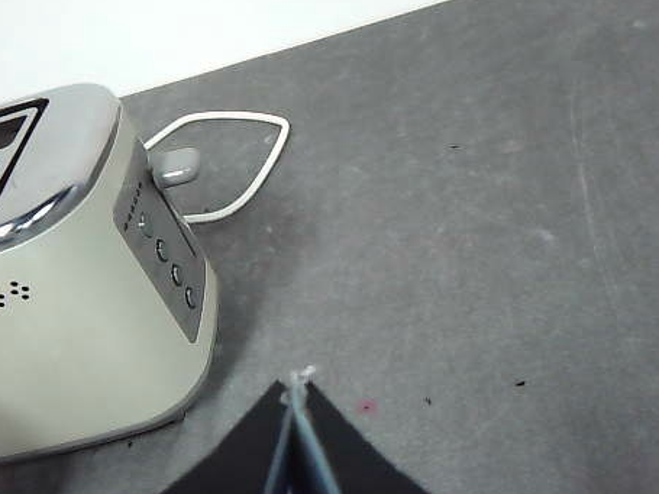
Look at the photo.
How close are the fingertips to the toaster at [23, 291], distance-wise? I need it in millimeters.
233 mm
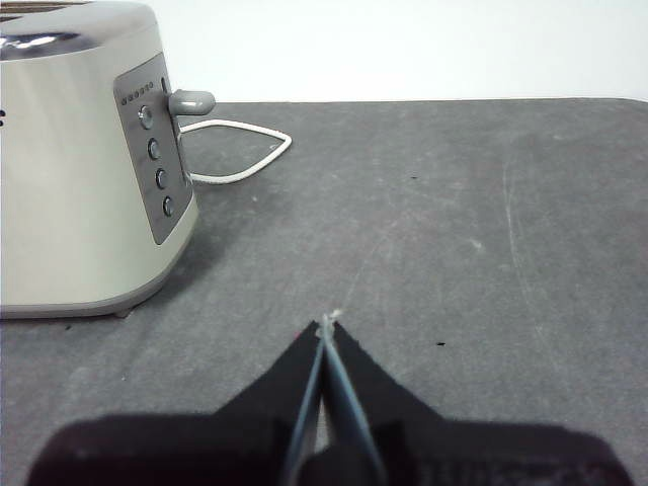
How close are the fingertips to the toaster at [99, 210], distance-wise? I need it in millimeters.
192 mm
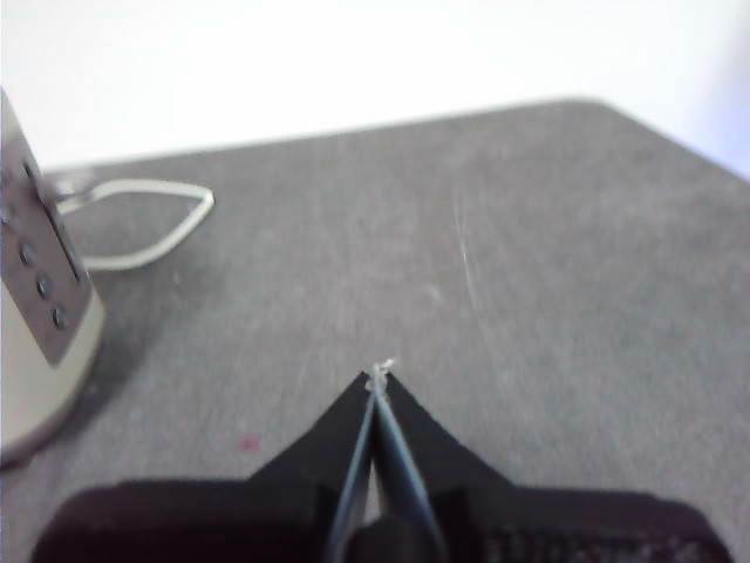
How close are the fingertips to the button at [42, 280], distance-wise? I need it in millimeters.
246 mm
